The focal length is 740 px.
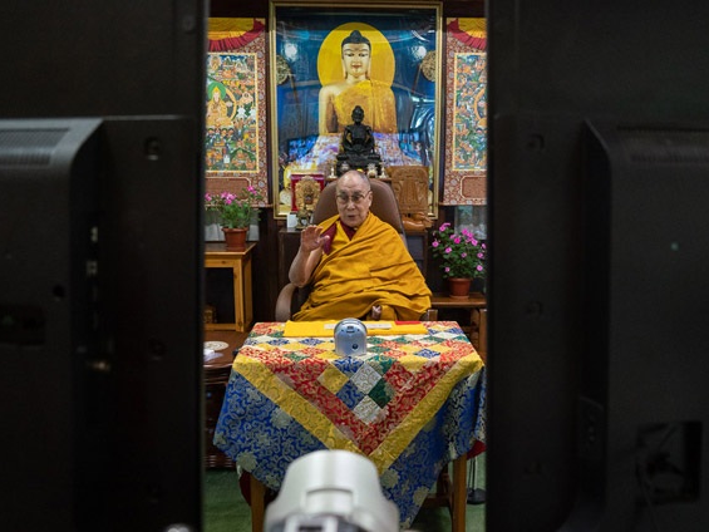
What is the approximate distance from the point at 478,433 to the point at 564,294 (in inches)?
66.0

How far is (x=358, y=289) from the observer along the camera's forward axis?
306 cm

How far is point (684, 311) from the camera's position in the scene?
501 millimetres

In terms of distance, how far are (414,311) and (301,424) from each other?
3.39 feet

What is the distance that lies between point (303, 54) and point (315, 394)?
9.55 ft

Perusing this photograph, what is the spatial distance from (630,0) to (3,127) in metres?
0.46

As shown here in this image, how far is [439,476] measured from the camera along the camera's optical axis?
8.05 feet

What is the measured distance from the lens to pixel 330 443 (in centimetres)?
212

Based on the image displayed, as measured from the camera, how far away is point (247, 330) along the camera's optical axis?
4562 mm

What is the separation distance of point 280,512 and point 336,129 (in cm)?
425

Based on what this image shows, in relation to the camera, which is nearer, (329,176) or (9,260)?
(9,260)

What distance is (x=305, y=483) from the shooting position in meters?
0.47

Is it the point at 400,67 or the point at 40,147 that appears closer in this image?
the point at 40,147

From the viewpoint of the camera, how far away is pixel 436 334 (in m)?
2.49

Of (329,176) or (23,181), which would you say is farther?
(329,176)

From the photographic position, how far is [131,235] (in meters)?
0.53

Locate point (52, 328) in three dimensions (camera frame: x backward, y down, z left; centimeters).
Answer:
(-50, 4, 20)

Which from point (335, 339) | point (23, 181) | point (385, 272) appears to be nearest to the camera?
point (23, 181)

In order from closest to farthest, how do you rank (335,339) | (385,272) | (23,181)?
(23,181) < (335,339) < (385,272)

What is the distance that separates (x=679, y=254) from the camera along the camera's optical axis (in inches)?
19.5

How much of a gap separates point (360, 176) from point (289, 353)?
1203mm

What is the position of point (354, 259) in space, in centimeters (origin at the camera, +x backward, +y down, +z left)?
(-316, -3, 0)

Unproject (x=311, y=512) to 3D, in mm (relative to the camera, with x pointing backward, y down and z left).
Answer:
(-447, 148, 26)
